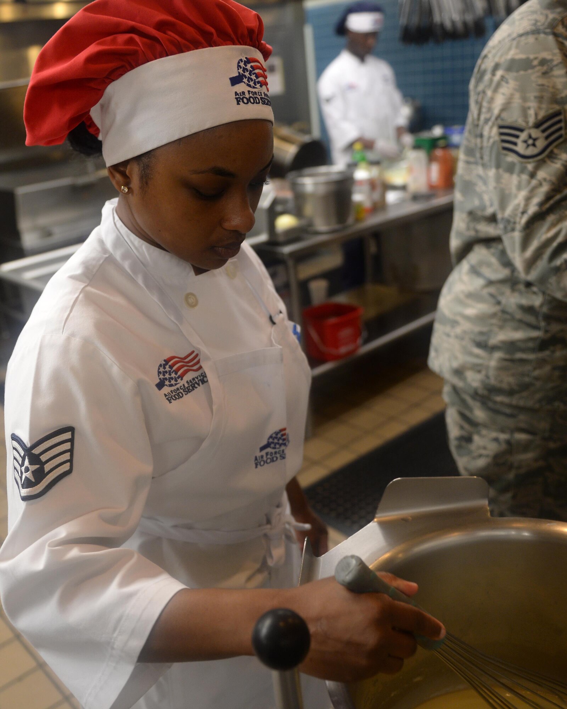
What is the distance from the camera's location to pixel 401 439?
10.2ft

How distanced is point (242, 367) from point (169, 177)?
319 mm

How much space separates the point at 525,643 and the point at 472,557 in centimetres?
18

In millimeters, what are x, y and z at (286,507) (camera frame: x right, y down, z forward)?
(6, 294, 1234)

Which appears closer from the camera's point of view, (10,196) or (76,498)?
(76,498)

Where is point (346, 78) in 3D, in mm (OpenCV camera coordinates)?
(532, -2351, 5473)

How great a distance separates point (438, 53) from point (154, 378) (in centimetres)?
591

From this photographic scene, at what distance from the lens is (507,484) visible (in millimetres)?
1604

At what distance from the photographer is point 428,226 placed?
3941 mm

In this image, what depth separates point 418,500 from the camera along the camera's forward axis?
1.00 m

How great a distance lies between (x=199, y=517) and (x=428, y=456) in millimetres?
2127

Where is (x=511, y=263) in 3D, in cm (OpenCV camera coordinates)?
(53, -21, 148)

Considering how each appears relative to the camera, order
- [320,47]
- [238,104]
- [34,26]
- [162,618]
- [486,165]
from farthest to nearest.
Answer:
[320,47] > [34,26] > [486,165] > [238,104] > [162,618]

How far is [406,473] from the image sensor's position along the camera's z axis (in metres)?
2.78

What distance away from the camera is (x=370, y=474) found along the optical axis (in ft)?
9.29

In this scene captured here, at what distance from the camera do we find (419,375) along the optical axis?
3787mm

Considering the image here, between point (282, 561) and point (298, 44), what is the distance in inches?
200

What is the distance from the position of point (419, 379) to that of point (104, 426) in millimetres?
3153

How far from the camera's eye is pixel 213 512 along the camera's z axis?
0.97 meters

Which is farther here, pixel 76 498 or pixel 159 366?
pixel 159 366

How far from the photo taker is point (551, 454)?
1.55 m

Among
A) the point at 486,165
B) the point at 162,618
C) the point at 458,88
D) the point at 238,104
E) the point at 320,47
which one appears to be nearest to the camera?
the point at 162,618

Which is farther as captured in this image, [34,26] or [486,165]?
[34,26]
